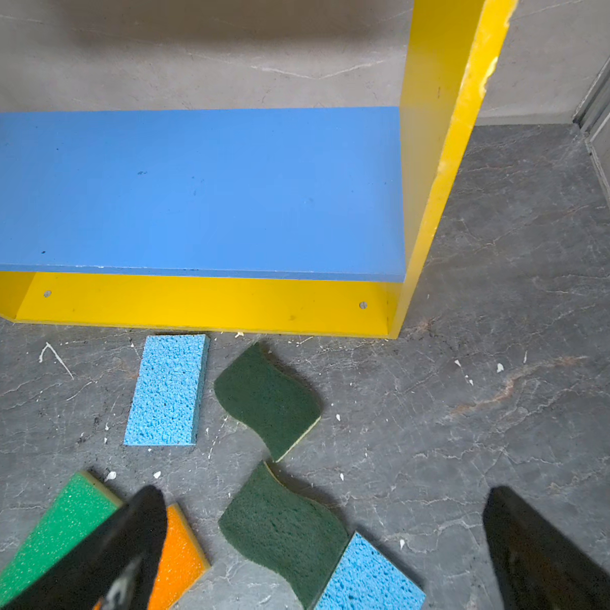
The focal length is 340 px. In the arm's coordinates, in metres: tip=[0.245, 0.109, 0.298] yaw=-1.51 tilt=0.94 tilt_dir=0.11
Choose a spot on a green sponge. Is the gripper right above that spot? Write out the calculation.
Green sponge: at (284, 530)
Going straight down, the gripper lands at: (338, 493)
Gap right in the picture ≈ -0.052 m
Gap up in the picture ≈ -0.029 m
Picture right, in the arm's axes = (cos(yaw), sin(yaw)) = (cos(-1.51), sin(-1.51)) = (0.061, -0.998)
Picture up, in the arm's axes = (-sin(yaw), cos(yaw)) = (0.998, 0.061)
Move = gap right × picture right + gap up × picture up = -0.052 × (0.061, -0.998) + (-0.029) × (0.998, 0.061) = (-0.032, 0.050) m
Target = tip + move = (0.245, 0.109) + (-0.032, 0.050) = (0.213, 0.159) m
Distance to move = √((-0.032)² + 0.050²) = 0.059 m
Lined up (within 0.02 m)? 0.059 ≥ 0.02, so no
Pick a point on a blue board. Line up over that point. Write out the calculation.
Blue board: at (213, 193)
Going straight down, the gripper lands at: (338, 493)
Gap right in the picture ≈ -0.117 m
Gap up in the picture ≈ 0.251 m
Picture right, in the arm's axes = (cos(yaw), sin(yaw)) = (cos(-1.51), sin(-1.51)) = (0.061, -0.998)
Picture up, in the arm's axes = (-sin(yaw), cos(yaw)) = (0.998, 0.061)
Move = gap right × picture right + gap up × picture up = -0.117 × (0.061, -0.998) + 0.251 × (0.998, 0.061) = (0.243, 0.132) m
Target = tip + move = (0.245, 0.109) + (0.243, 0.132) = (0.488, 0.241) m
Distance to move = √(0.243² + 0.132²) = 0.277 m
Already lined up (within 0.02 m)? 0.277 ≥ 0.02, so no
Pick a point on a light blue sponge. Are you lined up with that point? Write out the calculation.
Light blue sponge: at (162, 420)
Going straight down, the gripper lands at: (338, 493)
Gap right in the picture ≈ -0.197 m
Gap up in the picture ≈ 0.070 m
Picture right, in the arm's axes = (cos(yaw), sin(yaw)) = (cos(-1.51), sin(-1.51)) = (0.061, -0.998)
Picture up, in the arm's axes = (-sin(yaw), cos(yaw)) = (0.998, 0.061)
Move = gap right × picture right + gap up × picture up = -0.197 × (0.061, -0.998) + 0.070 × (0.998, 0.061) = (0.058, 0.201) m
Target = tip + move = (0.245, 0.109) + (0.058, 0.201) = (0.303, 0.310) m
Distance to move = √(0.058² + 0.201²) = 0.209 m
Lined up (within 0.02 m)? 0.209 ≥ 0.02, so no
